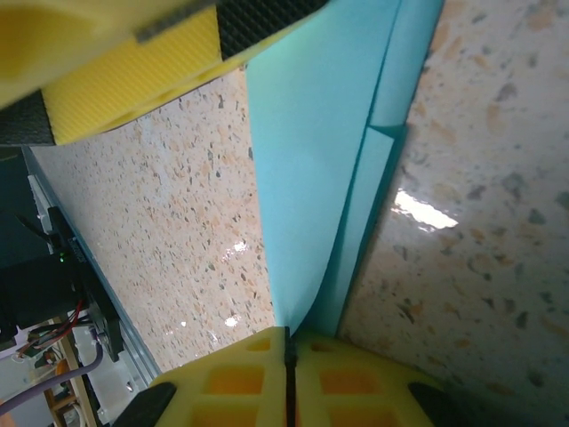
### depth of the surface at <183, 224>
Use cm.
Maybe 13.5 cm.

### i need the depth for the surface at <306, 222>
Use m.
Looks like 0.078 m.

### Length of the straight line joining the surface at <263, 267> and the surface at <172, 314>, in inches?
Best guess: 3.9 in.

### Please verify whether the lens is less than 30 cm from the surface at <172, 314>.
yes

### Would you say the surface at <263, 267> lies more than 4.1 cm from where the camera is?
yes

